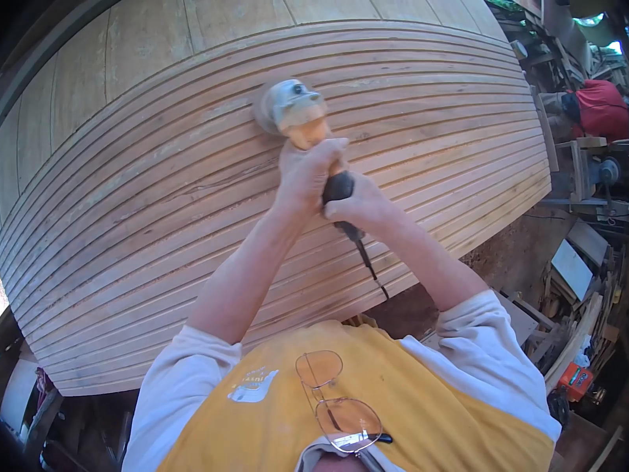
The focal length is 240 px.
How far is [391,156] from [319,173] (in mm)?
220

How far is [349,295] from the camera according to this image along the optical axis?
46.5cm

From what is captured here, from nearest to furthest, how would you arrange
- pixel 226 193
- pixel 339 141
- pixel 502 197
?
pixel 339 141 < pixel 226 193 < pixel 502 197

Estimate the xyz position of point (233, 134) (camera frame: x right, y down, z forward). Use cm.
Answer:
(-14.1, -17.4, 37.5)

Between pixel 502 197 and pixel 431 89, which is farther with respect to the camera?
pixel 502 197

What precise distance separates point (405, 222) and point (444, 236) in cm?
25.7

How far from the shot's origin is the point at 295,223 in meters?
0.31

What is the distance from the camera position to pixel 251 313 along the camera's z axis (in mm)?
323

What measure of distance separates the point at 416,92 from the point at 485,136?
238 mm

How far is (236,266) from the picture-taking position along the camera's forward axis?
0.30 meters

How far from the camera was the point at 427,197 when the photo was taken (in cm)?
47.6

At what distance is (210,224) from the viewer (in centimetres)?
39.8

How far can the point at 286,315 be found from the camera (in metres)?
0.45

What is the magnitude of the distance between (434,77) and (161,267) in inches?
28.13

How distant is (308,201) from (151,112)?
0.36 m

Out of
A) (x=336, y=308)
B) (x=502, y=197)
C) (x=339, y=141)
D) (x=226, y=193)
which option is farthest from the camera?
(x=502, y=197)

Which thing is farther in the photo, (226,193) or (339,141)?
(226,193)

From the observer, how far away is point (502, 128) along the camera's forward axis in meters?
0.49

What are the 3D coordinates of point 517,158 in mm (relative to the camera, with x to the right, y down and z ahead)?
(616, -239, 517)

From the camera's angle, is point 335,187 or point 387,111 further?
point 387,111

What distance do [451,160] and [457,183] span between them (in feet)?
0.18

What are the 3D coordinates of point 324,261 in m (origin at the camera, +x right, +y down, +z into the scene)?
(0.018, 0.049, 0.457)

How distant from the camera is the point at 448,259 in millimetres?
295
